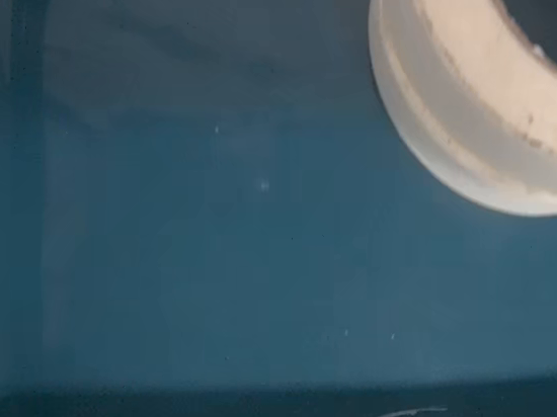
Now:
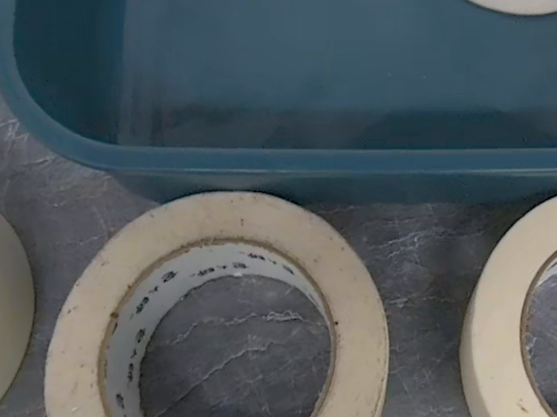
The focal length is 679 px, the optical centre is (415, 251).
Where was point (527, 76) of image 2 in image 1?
[530, 325]
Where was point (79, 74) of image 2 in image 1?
out of view
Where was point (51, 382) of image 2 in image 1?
out of view
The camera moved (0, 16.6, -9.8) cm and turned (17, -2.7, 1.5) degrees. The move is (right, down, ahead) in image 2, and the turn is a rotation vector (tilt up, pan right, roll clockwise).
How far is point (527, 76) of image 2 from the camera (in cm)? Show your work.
Same point in image 1: (530, 325)
Lens distortion: small, but non-square pixels can throw off triangulation
Depth ≈ 31.4 cm
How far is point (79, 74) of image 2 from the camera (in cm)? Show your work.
Same point in image 1: out of view, so can't triangulate
Depth ≈ 26.7 cm
